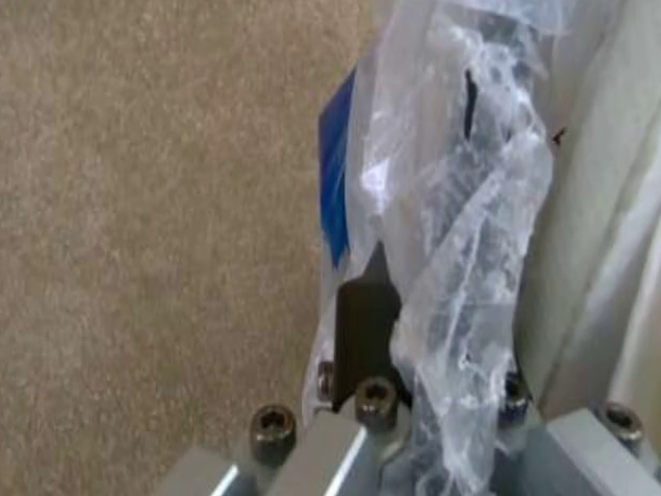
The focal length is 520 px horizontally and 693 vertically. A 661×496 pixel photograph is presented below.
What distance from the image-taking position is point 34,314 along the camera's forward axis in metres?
0.419

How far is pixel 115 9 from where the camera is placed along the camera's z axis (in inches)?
20.50

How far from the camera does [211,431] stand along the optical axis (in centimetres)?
43.0

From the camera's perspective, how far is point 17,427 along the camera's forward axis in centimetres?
39.1

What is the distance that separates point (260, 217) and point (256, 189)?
2.3 cm

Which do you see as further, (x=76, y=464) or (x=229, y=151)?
(x=229, y=151)

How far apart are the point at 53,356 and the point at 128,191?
0.125 meters

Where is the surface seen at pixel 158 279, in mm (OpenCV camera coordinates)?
(-150, 21, 459)

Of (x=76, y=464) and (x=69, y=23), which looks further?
(x=69, y=23)

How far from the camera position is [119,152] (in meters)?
0.482

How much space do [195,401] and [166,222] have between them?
0.416ft

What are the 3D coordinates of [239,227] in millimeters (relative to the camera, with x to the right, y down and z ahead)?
(-86, -15, 500)

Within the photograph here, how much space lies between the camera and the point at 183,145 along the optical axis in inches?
19.86

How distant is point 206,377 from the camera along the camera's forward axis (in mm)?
446

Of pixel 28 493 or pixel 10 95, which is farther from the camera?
pixel 10 95

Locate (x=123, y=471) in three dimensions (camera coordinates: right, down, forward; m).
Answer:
(-0.159, 0.129, 0.399)

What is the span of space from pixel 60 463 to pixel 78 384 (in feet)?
0.152

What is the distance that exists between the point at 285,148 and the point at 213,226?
102mm

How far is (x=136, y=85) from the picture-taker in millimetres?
506

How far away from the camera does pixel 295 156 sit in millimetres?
543

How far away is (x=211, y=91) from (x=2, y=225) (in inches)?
8.10
